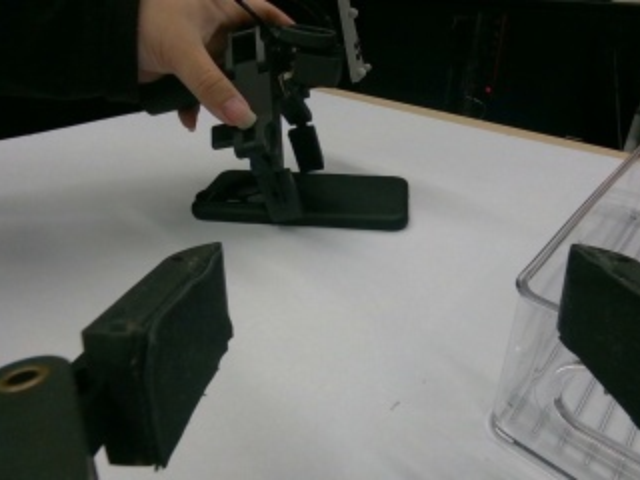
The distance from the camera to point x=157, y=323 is 6.6 cm.
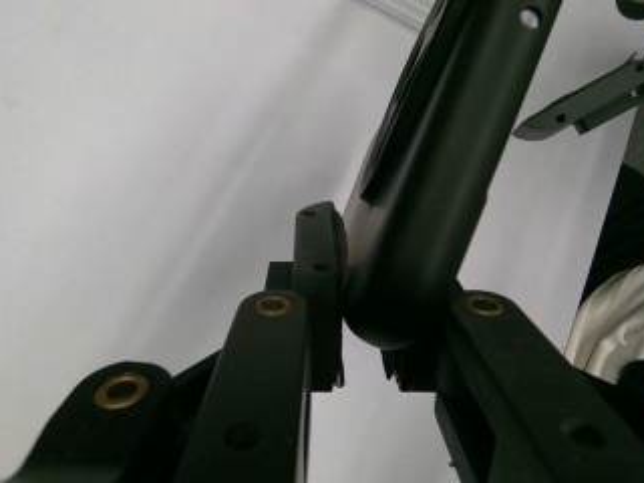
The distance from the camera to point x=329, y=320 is 8.3 cm.
